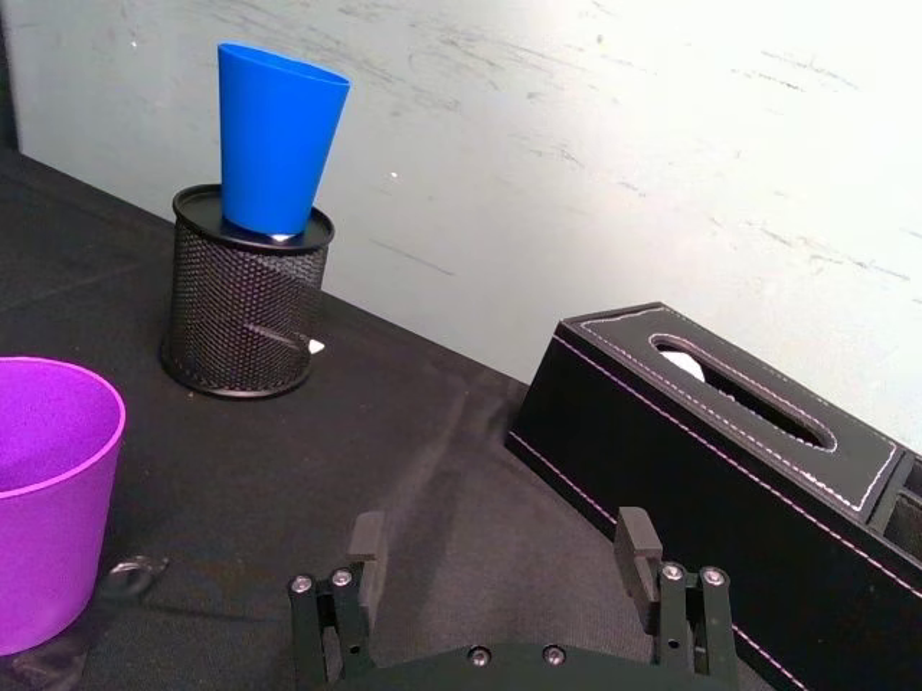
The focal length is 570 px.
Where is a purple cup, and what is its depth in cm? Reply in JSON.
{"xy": [62, 413], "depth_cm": 19.4}
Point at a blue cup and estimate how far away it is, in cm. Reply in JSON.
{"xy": [280, 101], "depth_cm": 25.8}
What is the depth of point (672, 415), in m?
0.285
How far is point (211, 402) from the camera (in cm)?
31.7
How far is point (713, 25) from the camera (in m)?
0.528
